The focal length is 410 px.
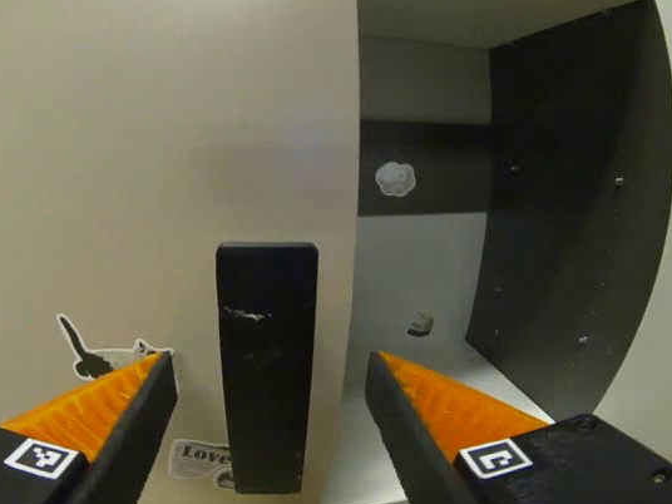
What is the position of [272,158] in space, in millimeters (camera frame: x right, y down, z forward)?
(-22, -37, 136)

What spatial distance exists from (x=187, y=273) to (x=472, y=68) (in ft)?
1.325

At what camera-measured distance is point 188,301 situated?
15.0 cm

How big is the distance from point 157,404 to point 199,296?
5.1cm

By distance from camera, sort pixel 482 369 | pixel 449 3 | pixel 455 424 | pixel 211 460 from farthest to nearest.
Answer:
pixel 482 369
pixel 449 3
pixel 211 460
pixel 455 424

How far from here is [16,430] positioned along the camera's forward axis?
7.4cm

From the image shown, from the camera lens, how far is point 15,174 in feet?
0.397

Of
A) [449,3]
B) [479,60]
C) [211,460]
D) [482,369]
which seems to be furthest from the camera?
[482,369]

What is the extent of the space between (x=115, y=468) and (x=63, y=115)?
0.455ft

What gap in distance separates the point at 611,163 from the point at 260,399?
31.2 cm

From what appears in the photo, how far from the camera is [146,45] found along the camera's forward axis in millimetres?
115

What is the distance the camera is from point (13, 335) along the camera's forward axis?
0.144 m

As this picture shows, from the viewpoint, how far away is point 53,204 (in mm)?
129

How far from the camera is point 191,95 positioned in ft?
0.408

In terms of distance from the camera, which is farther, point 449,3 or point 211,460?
point 449,3

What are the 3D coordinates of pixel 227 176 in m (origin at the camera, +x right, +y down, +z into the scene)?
(-0.038, -0.030, 0.136)

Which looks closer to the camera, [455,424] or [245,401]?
[455,424]

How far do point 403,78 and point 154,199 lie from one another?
34.4 cm

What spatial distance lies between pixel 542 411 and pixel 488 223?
0.266 meters

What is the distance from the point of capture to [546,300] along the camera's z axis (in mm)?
378

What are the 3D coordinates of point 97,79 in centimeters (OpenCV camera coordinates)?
(-8.8, -7.0, 11.6)

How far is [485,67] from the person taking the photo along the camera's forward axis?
0.392 metres

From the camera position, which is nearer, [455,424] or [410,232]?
[455,424]
